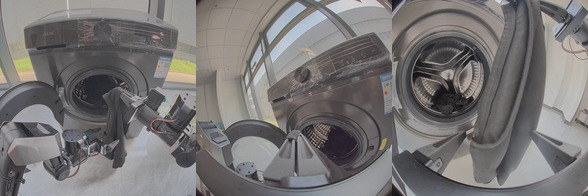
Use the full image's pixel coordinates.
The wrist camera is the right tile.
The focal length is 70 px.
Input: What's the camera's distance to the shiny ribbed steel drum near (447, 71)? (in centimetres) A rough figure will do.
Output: around 37cm
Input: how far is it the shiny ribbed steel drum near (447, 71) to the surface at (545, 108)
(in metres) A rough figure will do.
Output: around 2.34m
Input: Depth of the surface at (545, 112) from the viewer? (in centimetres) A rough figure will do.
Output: around 132cm
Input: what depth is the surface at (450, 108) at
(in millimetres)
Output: around 274mm
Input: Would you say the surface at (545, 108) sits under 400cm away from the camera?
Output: yep
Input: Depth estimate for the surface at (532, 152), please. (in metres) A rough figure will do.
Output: around 0.41m
